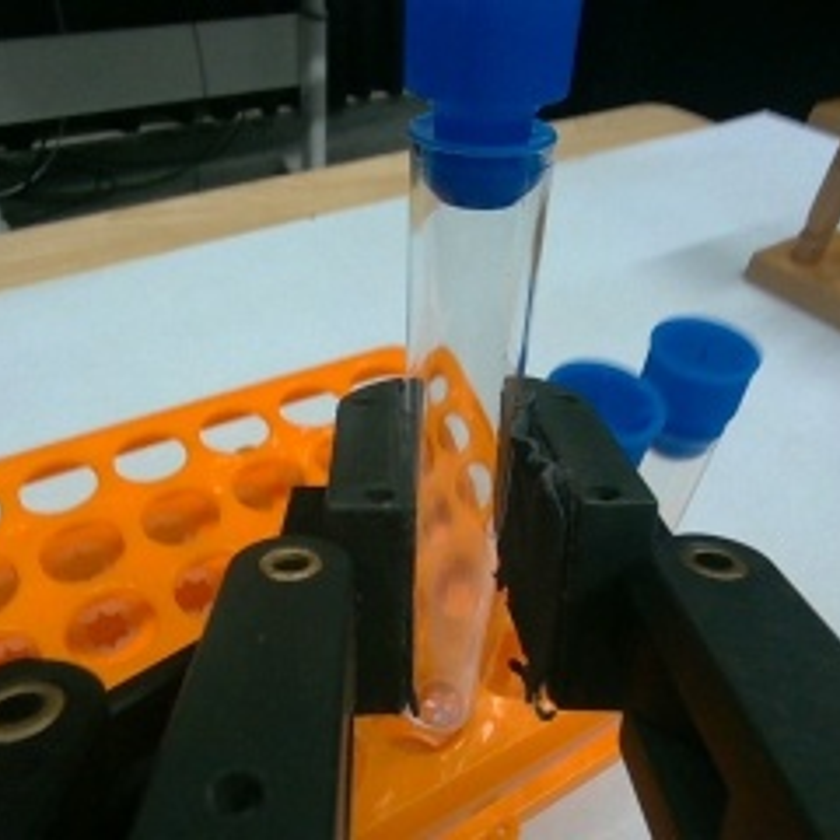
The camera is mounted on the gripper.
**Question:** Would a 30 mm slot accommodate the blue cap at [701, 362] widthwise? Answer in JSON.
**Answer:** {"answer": true}

